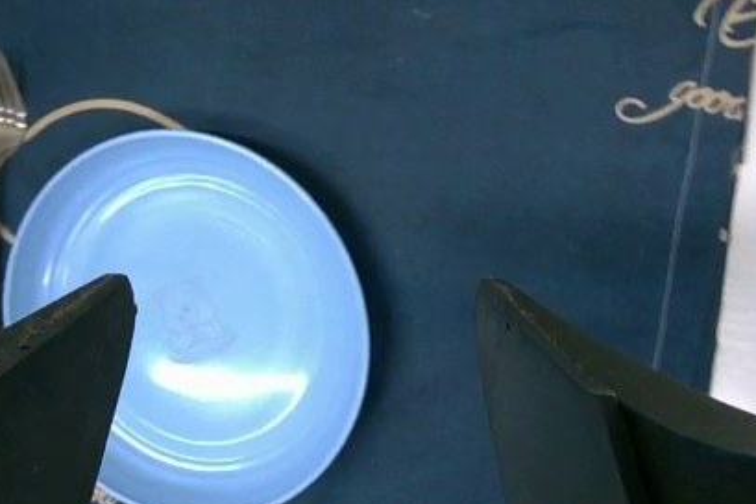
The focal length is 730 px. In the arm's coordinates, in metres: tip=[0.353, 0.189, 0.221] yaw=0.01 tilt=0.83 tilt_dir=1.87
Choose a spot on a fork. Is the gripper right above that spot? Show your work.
Fork: at (6, 120)
Where the gripper would land: (445, 208)
Gap right in the picture ~ -0.242 m
Gap up in the picture ~ 0.041 m
Picture right, in the arm's axes = (cos(yaw), sin(yaw)) = (cos(0.01), sin(0.01)) = (1.000, 0.010)
Picture up, in the arm's axes = (-sin(yaw), cos(yaw)) = (-0.010, 1.000)
Move = gap right * picture right + gap up * picture up = -0.242 * (1.000, 0.010) + 0.041 * (-0.010, 1.000) = (-0.242, 0.039) m
Goal = tip + move = (0.353, 0.189) + (-0.242, 0.039) = (0.111, 0.228) m
Distance to move = sqrt((-0.242)**2 + 0.039**2) = 0.245 m
Lined up (within 0.02 m)? 0.245 >= 0.02, so no
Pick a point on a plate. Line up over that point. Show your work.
Plate: at (248, 366)
Where the gripper would land: (445, 208)
Gap right in the picture ~ -0.099 m
Gap up in the picture ~ -0.085 m
Picture right, in the arm's axes = (cos(yaw), sin(yaw)) = (cos(0.01), sin(0.01)) = (1.000, 0.010)
Picture up, in the arm's axes = (-sin(yaw), cos(yaw)) = (-0.010, 1.000)
Move = gap right * picture right + gap up * picture up = -0.099 * (1.000, 0.010) + (-0.085) * (-0.010, 1.000) = (-0.098, -0.086) m
Goal = tip + move = (0.353, 0.189) + (-0.098, -0.086) = (0.255, 0.103) m
Distance to move = sqrt((-0.098)**2 + (-0.086)**2) = 0.130 m
Lined up before the move (within 0.02 m)? 0.130 >= 0.02, so no
